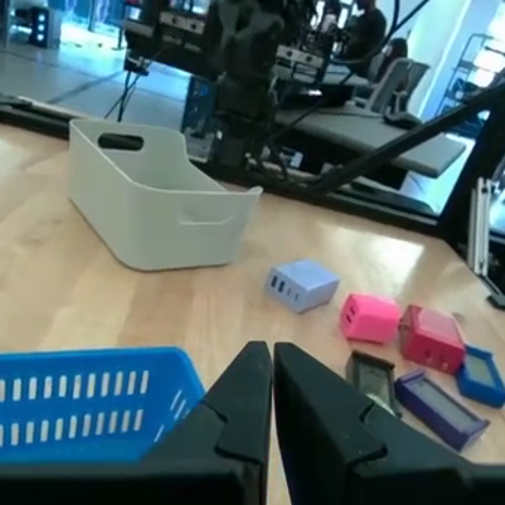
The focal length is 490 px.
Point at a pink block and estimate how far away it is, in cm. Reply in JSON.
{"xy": [368, 313], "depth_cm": 41.8}
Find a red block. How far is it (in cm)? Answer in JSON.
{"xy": [432, 341], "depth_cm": 41.2}
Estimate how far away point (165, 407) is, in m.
0.263
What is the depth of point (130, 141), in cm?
58.4
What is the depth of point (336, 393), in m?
0.078
